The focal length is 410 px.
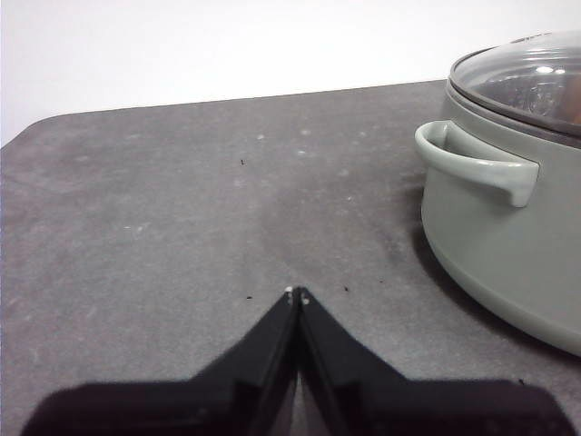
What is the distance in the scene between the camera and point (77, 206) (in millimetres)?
439

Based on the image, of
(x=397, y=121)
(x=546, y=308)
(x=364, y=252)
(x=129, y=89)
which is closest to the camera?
(x=546, y=308)

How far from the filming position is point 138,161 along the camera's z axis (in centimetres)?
53.3

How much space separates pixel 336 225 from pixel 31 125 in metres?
0.58

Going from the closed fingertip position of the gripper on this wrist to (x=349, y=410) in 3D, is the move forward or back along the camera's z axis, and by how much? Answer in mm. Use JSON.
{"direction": "back", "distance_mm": 71}

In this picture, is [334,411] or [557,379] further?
[557,379]

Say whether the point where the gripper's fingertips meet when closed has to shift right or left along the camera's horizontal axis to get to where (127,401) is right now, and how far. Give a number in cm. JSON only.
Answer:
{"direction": "left", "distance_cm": 2.2}

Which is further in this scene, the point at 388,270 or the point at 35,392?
the point at 388,270

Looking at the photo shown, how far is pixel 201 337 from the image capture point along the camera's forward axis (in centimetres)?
28.1

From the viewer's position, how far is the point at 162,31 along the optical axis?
2.218 feet

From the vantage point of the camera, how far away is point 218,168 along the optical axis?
50.3 centimetres

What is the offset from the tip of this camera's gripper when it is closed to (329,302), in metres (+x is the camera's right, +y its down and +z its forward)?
(0.023, 0.035, 0.170)

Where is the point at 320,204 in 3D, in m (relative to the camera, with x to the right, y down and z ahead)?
(0.023, -0.014, 0.419)

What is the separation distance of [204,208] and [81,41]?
44.5 cm

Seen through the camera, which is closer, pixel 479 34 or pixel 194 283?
pixel 194 283

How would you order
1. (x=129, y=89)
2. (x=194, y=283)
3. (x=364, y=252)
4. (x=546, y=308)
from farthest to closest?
(x=129, y=89) > (x=364, y=252) > (x=194, y=283) > (x=546, y=308)

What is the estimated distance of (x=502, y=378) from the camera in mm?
243

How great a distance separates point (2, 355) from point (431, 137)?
0.31m

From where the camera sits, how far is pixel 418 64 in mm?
773

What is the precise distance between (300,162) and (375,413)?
46.4cm

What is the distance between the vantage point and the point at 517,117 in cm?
21.2

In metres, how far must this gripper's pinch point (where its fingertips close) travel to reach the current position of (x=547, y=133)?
0.15

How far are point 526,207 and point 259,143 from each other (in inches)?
15.76

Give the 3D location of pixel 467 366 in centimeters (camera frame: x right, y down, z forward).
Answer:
(10.3, 9.0, 25.1)

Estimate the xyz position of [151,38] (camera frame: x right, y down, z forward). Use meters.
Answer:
(-0.239, -0.295, 0.679)

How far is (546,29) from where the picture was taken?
77.0 centimetres

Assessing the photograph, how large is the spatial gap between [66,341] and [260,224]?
0.18m
